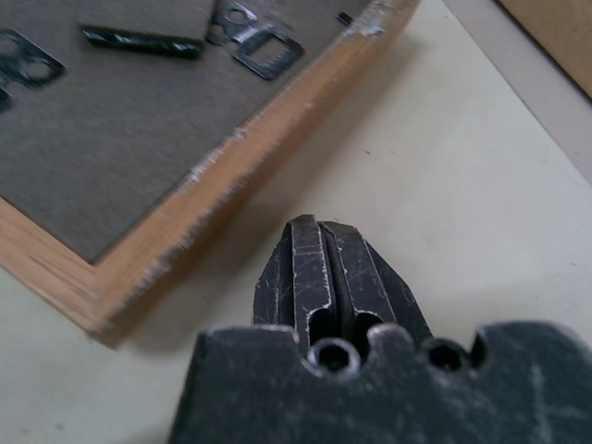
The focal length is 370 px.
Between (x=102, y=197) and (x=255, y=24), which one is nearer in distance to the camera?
(x=102, y=197)

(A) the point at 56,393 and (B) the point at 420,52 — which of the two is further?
(B) the point at 420,52

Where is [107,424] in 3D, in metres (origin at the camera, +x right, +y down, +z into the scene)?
(-0.043, 0.048, 0.085)

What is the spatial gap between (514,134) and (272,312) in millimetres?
137

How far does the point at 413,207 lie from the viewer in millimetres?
126

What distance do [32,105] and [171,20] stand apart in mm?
49

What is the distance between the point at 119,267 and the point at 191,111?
0.173 ft

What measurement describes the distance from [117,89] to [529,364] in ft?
0.384

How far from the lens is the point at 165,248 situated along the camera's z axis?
81 millimetres

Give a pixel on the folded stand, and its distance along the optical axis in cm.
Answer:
[142,26], 11.2 cm

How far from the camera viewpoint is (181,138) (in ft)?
0.339

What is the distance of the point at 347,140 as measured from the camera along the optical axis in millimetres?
137

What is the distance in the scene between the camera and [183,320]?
0.097m

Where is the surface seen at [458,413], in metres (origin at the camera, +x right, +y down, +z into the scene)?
(0.021, 0.024, 0.044)

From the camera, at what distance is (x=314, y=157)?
13.1cm

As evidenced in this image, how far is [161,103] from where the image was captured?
0.108 m

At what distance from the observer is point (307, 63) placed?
0.120 m
